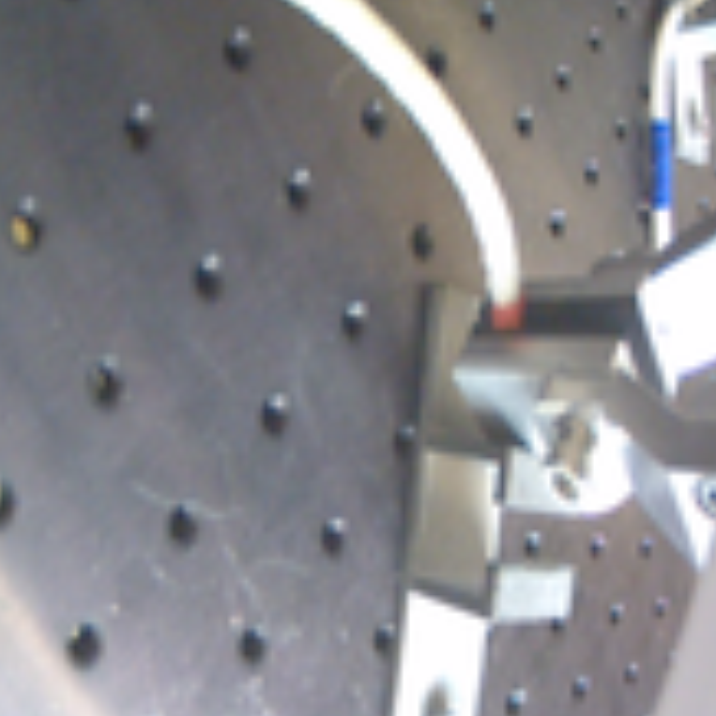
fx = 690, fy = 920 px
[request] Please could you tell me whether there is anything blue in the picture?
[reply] Yes, there is a blue band near the upper right.
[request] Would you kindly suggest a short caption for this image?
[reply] A blurry view of metal parts mounted on a dark surface dotted with holes.
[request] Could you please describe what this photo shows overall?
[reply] The photo shows a dark metal surface covered with a regular grid of round holes, with some light scratches on it. On the right there is an assembly of silver, grey and white parts, and a thick white cable or tube curves down to it from the top. The picture is somewhat blurry.
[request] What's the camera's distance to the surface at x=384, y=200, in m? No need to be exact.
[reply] Approx. 0.15 metres
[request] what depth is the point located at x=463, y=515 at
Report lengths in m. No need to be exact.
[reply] Approx. 0.16 metres
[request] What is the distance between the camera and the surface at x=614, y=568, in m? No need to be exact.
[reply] Approx. 0.21 metres
